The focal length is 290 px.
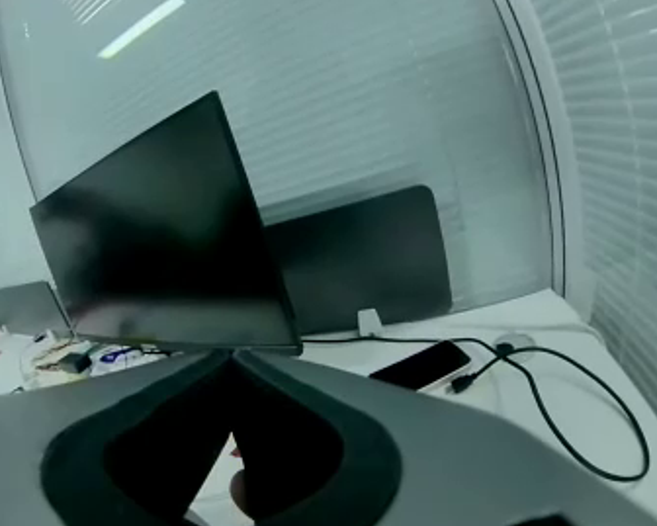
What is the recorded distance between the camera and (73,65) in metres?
0.429

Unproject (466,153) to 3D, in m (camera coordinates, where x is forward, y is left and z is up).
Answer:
(0.468, -0.231, 0.165)

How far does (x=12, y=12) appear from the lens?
13.47 inches

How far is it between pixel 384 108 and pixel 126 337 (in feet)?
2.100

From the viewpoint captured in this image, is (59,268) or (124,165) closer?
(124,165)

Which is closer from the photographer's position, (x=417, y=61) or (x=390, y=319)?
(x=417, y=61)

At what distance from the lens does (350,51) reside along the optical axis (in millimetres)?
415

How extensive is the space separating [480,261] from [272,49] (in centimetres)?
51.4

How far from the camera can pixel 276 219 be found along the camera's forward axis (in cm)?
54.7

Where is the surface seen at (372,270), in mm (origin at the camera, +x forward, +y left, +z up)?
(525, -74, -14)

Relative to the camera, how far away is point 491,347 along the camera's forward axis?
1.519 ft

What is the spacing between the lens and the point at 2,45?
388mm

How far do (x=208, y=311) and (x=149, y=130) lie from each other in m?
0.279

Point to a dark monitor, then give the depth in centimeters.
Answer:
[159,225], 37.5 centimeters

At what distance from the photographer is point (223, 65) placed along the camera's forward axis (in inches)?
17.01

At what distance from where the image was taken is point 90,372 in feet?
1.791

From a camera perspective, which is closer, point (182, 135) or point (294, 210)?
point (182, 135)

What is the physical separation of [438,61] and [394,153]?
0.164 m
